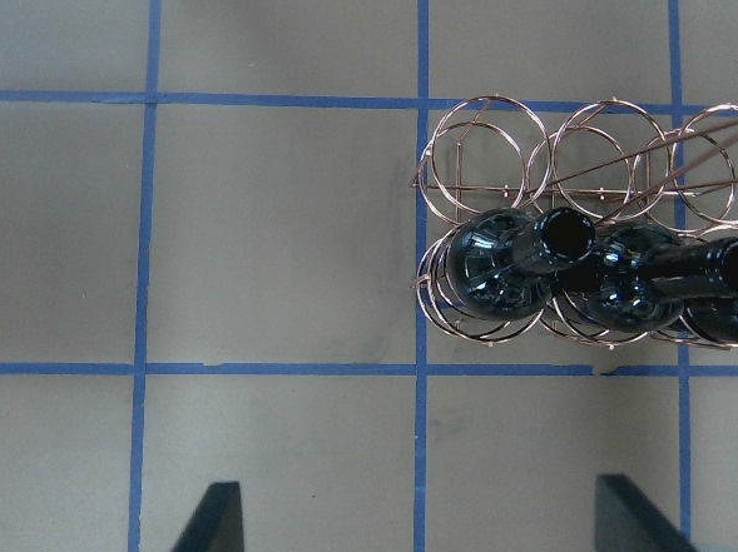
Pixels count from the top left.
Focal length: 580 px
If you measured straight from the spot at pixel column 644, row 90 to the spot at pixel column 659, row 452 with a ruler, what would you get?
A. 225 millimeters
B. 105 millimeters
C. 329 millimeters
D. 153 millimeters
Answer: C.
What's the distance to the spot at pixel column 679, row 454 from the camera position?
A. 513 millimeters
B. 871 millimeters
C. 2509 millimeters
D. 1478 millimeters
Answer: A.
Which is farther away in this picture, the spot at pixel column 634, row 286 or the spot at pixel column 343, row 253?
A. the spot at pixel column 343, row 253
B. the spot at pixel column 634, row 286
Answer: A.
Would you say the spot at pixel column 1, row 265 sits under 800 millimeters away from the camera?
A. Yes
B. No
Answer: A.
I want to know how far the spot at pixel column 659, row 452 is from the camera.
A. 513 millimeters
B. 258 millimeters
Answer: A.
